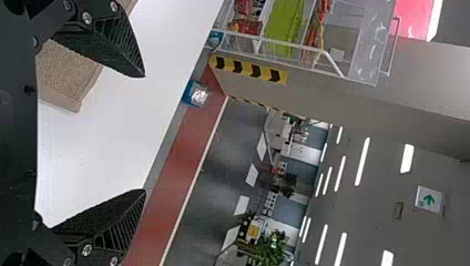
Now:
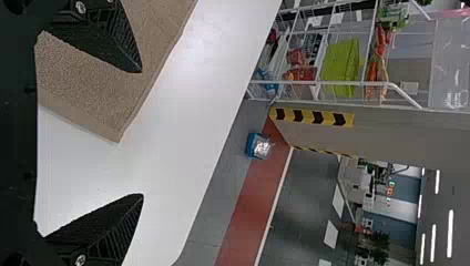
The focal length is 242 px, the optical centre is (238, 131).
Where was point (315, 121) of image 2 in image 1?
[253, 74]
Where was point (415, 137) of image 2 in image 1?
[332, 99]
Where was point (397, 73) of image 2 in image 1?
[329, 38]
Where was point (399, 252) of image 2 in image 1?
[302, 187]
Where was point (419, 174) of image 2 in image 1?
[328, 127]
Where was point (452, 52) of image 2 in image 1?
[374, 30]
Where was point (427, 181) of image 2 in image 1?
[332, 133]
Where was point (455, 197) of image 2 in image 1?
[349, 146]
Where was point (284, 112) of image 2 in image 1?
[224, 61]
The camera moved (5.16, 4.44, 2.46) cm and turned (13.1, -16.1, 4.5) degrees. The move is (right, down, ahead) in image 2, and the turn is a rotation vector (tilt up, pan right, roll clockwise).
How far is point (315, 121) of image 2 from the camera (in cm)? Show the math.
Same point in image 1: (253, 74)
Lens distortion: small
With the camera's turn undone = (253, 74) rotated by (-13.1, 16.1, -4.5) degrees = (321, 125)
Shift in x = 321 - 315 = 6 px, too small to triangulate
Depth ≈ 225.0 cm
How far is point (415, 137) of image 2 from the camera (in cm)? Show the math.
Same point in image 1: (332, 99)
Lens distortion: small
With the camera's turn undone = (332, 99) rotated by (-13.1, 16.1, -4.5) degrees = (420, 143)
Shift in y = 143 - 137 = 6 px, too small to triangulate
Depth ≈ 192.1 cm
